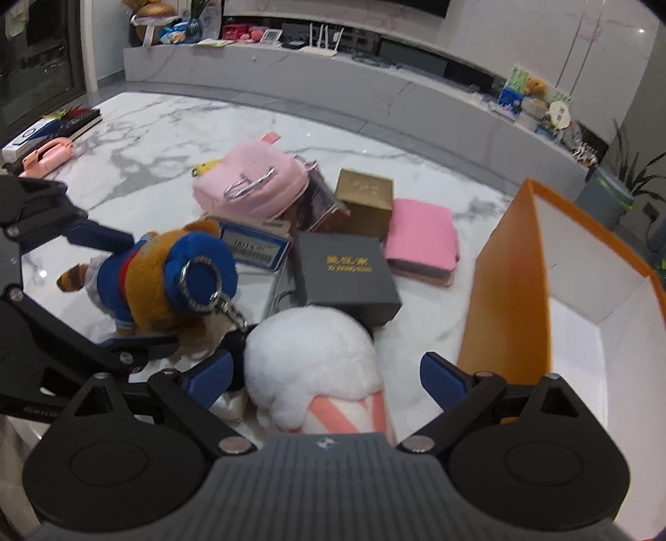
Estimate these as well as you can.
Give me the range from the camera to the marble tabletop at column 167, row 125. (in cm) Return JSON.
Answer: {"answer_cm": 42.7}
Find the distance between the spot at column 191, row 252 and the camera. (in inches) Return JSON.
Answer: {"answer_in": 5.6}
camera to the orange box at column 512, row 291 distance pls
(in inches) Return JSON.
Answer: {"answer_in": 7.3}
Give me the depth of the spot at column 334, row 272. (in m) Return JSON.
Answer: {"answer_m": 0.236}
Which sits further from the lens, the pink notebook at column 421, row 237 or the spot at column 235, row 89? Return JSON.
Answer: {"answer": "spot at column 235, row 89"}
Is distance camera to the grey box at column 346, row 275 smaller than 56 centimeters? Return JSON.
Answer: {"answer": true}
